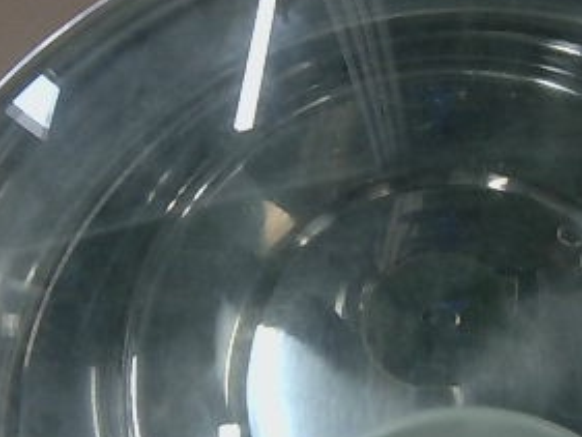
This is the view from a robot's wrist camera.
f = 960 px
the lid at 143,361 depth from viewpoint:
26.6 centimeters
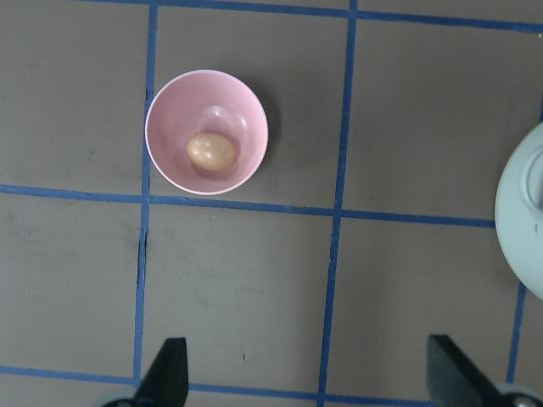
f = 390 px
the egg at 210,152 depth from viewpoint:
44.8 centimeters
